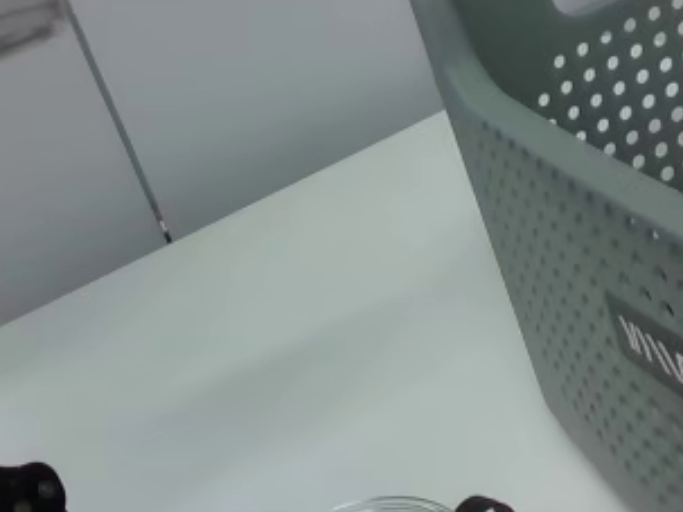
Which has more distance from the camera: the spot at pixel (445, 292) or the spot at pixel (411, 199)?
Probably the spot at pixel (411, 199).
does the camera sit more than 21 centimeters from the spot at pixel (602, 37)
Yep
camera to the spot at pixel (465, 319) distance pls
The spot at pixel (465, 319) sits about 59.9 centimeters away.
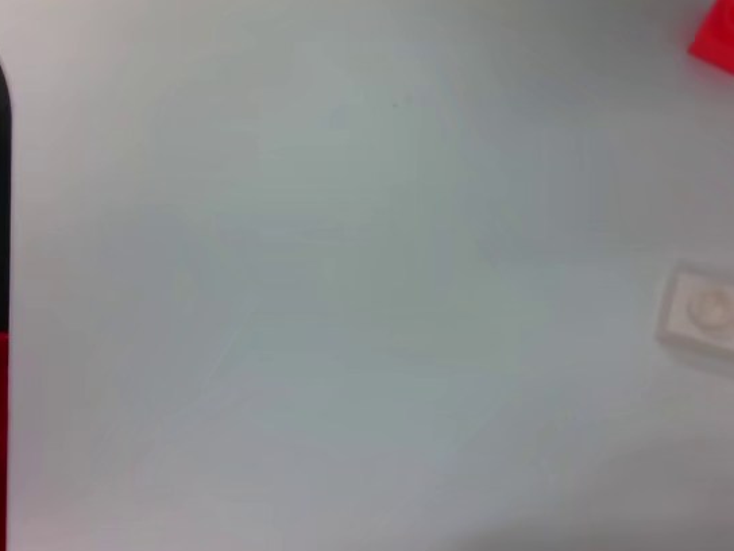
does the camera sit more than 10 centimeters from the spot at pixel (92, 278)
Yep
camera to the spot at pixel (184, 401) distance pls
The spot at pixel (184, 401) sits about 20.4 centimeters away.
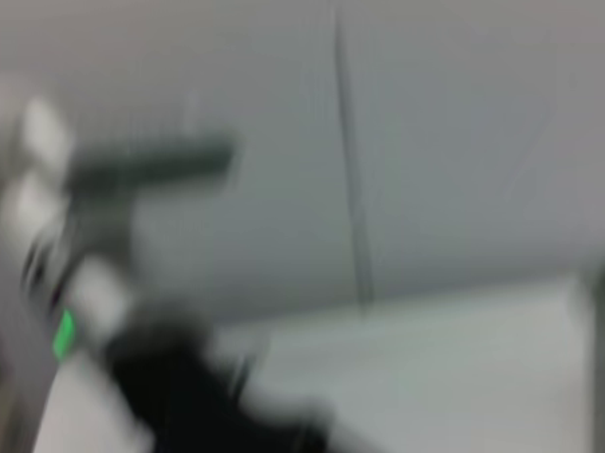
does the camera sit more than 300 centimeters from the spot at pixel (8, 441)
Nope
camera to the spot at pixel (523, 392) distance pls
The spot at pixel (523, 392) sits about 64.3 centimeters away.
